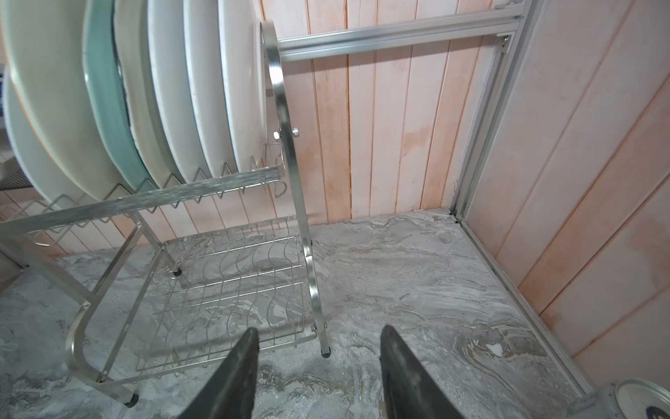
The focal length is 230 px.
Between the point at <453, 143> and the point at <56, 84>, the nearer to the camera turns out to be the point at <56, 84>.
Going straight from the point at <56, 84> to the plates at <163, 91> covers 67 mm.
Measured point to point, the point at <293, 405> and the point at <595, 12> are 648 mm apart.
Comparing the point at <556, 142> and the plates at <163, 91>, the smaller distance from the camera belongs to the plates at <163, 91>.
